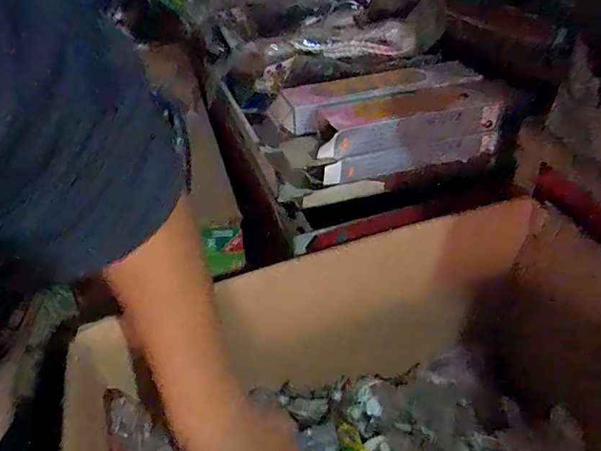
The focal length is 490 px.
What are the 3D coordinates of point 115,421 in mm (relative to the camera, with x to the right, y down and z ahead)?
(-129, 137, 339)

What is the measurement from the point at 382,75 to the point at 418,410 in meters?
0.361

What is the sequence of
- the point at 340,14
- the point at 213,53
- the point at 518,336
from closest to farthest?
the point at 518,336
the point at 340,14
the point at 213,53

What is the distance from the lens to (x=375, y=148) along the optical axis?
0.486 metres

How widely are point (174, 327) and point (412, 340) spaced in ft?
0.926

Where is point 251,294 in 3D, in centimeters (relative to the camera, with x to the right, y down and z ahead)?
(-5.4, 7.5, 53.0)

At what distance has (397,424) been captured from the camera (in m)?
0.480

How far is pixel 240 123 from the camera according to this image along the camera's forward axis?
565mm

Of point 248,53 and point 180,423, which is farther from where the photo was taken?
point 248,53

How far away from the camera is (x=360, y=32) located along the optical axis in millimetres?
590

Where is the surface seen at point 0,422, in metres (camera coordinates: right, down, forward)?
(-0.277, 0.182, 0.445)

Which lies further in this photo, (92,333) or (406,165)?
(406,165)

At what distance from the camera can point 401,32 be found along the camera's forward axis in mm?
579

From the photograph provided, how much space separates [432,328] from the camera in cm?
50.1

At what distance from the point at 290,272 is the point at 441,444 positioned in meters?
0.217

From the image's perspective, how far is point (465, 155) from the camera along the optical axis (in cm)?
52.6

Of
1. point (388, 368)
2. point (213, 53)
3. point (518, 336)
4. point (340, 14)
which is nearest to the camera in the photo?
point (518, 336)

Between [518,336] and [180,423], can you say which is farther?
[518,336]

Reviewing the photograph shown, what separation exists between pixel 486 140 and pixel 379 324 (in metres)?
0.227

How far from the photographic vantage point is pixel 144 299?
0.310m

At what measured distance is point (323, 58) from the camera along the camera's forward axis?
577mm

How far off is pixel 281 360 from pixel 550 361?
10.35 inches

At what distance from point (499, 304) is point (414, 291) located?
8.0 cm
